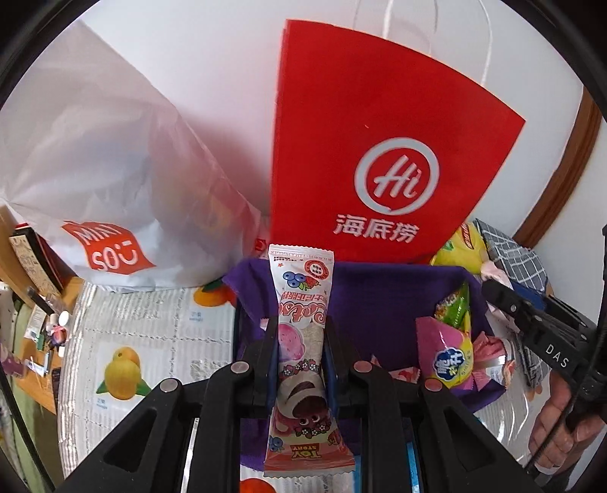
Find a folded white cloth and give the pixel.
I can't find the folded white cloth in this picture.
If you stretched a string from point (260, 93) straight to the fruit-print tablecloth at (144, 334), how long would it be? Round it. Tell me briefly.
Roughly 31cm.
